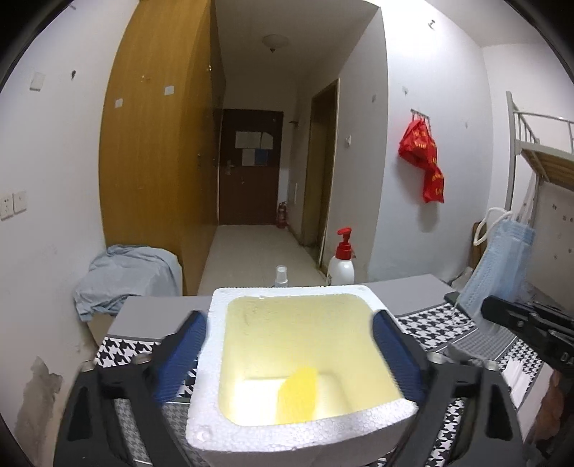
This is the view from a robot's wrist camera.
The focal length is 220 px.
camera range to the surface at [279, 102] (m): 3.19
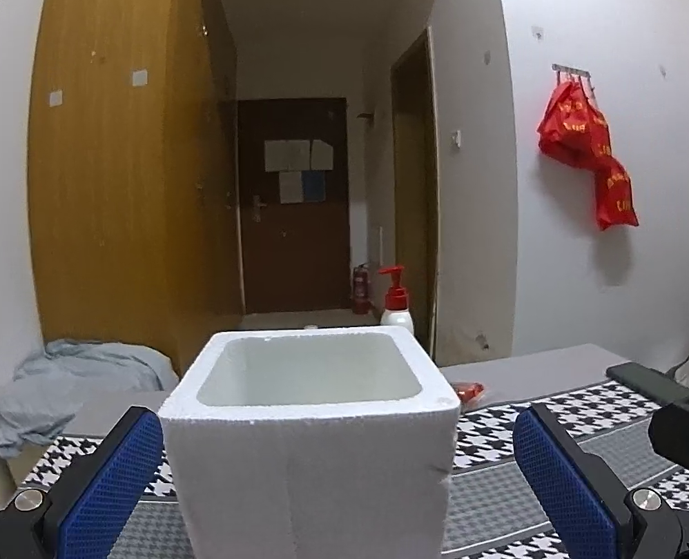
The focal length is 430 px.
camera range to the surface at [570, 89] (m): 1.35
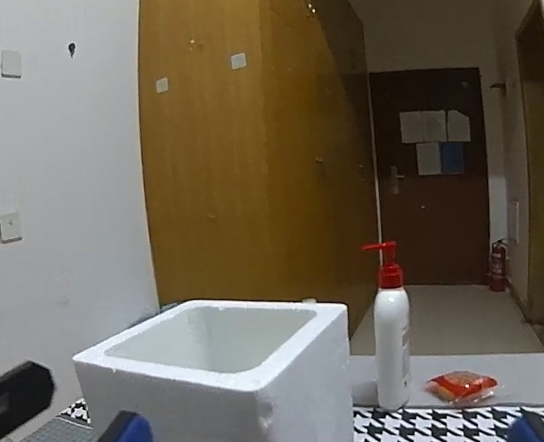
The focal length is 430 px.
camera range to the surface at [145, 372] (m): 0.26
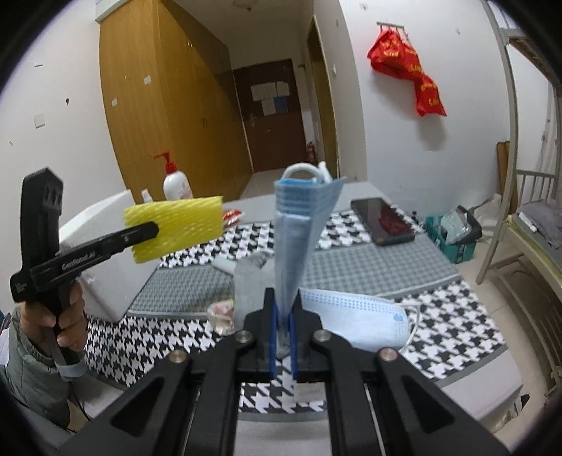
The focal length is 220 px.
camera range to the surface at [257, 132] (m): 3.48
